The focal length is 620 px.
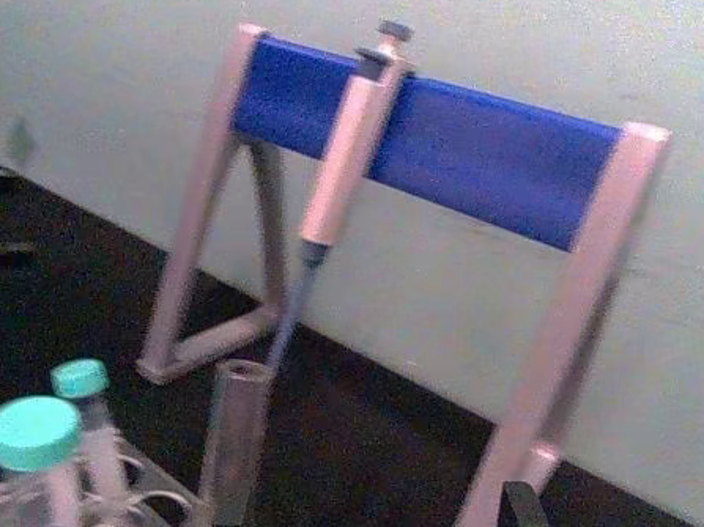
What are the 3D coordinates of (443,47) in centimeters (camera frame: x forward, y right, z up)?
(48.2, 6.9, 16.3)

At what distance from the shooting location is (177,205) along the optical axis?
70.3cm

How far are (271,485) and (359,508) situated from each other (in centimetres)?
6.3

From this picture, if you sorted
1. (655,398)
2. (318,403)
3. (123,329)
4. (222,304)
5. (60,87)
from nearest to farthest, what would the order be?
1. (655,398)
2. (318,403)
3. (123,329)
4. (222,304)
5. (60,87)

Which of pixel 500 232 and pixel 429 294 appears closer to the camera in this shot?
pixel 500 232

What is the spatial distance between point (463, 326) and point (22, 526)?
1.198 ft

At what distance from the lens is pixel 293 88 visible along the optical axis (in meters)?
0.429

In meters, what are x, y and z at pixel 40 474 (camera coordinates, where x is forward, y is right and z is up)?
(0.252, -0.131, -0.088)

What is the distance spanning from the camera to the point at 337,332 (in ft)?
1.998

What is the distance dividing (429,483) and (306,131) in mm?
266

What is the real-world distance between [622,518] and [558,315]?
21.2cm

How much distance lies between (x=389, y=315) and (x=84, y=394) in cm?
32.7

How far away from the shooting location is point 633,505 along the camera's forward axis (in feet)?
1.497

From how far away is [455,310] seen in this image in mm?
532

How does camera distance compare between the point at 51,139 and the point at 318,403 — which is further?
the point at 51,139

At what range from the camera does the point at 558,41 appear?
433mm

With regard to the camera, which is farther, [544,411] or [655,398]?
[655,398]

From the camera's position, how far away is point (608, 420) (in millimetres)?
473

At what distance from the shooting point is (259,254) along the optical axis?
0.654 m

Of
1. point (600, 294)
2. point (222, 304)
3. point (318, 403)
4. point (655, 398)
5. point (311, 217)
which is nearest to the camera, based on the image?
point (600, 294)

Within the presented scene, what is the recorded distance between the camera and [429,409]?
52.8cm

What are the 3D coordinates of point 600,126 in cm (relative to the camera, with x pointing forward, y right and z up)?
(32.9, 13.0, 7.1)

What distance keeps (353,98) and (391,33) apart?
4.2 cm
